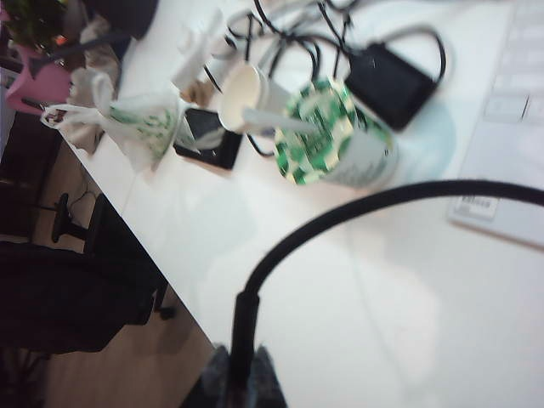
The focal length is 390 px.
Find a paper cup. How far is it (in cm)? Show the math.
Position in the image: (354, 152)
Edges: (334, 182), (341, 84)
Size in the image = sqrt((341 - 334)^2 + (182 - 84)^2) = 98 px
Real size: about 8.0 cm
Distance = focal length * real size / size in the image = 390 * 8.0 / 98 = 31.8 cm
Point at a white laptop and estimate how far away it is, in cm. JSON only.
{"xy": [505, 152], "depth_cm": 29.4}
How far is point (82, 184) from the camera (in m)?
3.496
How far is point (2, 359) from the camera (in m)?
3.557
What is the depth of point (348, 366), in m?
0.371
